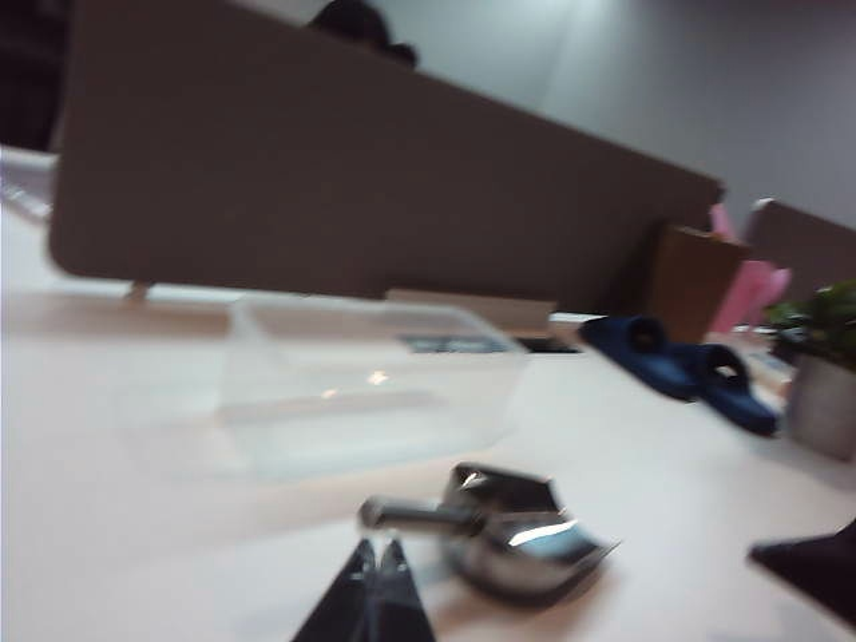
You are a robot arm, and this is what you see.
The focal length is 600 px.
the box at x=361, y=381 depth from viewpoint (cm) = 47.7
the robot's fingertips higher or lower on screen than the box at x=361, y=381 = lower
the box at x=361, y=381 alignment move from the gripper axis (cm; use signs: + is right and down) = -5.2, 8.2
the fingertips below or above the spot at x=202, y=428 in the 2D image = below
